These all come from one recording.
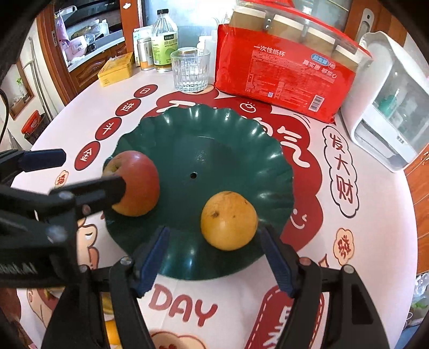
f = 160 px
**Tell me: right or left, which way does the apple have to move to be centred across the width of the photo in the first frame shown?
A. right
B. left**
A

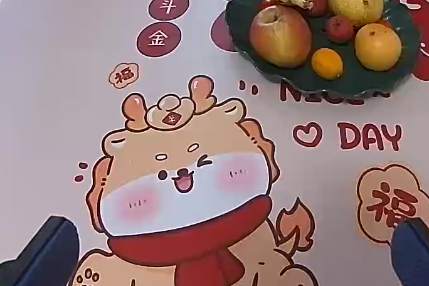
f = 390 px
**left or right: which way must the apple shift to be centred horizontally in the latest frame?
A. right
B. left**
B

